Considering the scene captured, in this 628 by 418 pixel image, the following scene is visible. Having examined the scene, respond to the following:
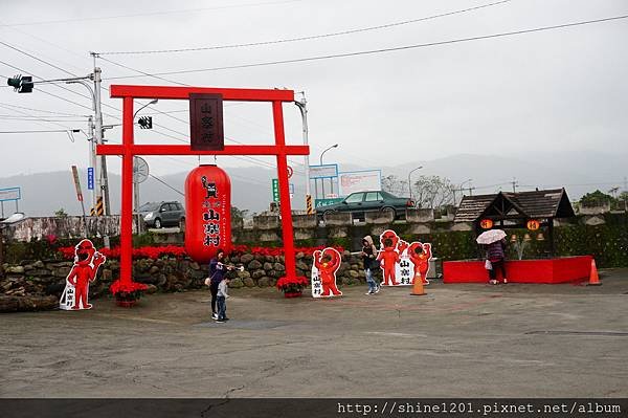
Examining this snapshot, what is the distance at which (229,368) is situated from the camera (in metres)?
9.04

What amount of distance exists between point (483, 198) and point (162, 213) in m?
22.2

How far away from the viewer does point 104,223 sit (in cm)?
2439

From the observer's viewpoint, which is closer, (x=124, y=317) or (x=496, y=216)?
(x=124, y=317)

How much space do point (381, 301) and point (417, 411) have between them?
12172 millimetres

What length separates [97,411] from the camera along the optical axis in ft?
22.1

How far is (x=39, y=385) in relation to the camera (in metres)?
8.18

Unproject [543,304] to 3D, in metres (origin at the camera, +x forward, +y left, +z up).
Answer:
(16.03, -5.25, -2.18)

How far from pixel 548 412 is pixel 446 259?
22810mm

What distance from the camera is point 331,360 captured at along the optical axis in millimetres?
9336

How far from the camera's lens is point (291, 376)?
8.34 m

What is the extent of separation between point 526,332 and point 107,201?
30.5 meters

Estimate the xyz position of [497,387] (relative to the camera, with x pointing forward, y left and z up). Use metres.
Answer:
(7.30, -1.91, -1.85)

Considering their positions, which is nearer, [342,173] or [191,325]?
[191,325]

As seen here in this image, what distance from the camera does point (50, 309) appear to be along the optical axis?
58.1 ft

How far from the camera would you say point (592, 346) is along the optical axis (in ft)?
32.8

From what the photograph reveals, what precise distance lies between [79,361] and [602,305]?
11.0m

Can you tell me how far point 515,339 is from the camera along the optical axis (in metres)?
11.0

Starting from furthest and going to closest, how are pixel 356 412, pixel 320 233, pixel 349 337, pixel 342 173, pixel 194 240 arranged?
pixel 342 173
pixel 320 233
pixel 194 240
pixel 349 337
pixel 356 412

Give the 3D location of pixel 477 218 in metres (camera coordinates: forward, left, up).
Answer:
(22.45, -5.24, -0.30)

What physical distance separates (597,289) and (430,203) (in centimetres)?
5132

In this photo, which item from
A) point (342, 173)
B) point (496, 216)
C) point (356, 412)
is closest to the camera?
point (356, 412)
